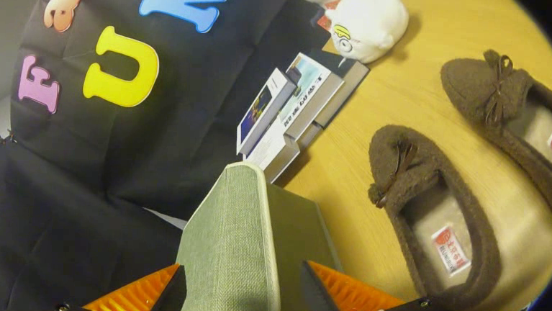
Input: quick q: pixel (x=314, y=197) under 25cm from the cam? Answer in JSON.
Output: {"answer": false}
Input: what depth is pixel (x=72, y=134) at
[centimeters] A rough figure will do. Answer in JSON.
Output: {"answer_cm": 80}
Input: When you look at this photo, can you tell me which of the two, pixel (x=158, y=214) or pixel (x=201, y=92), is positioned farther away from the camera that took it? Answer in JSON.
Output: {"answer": "pixel (x=158, y=214)"}
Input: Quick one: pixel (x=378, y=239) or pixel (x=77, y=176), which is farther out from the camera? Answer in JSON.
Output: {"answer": "pixel (x=77, y=176)"}
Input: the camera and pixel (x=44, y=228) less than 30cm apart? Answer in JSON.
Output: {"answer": false}
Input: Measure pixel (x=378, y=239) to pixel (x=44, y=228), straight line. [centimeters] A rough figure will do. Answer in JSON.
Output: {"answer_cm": 114}
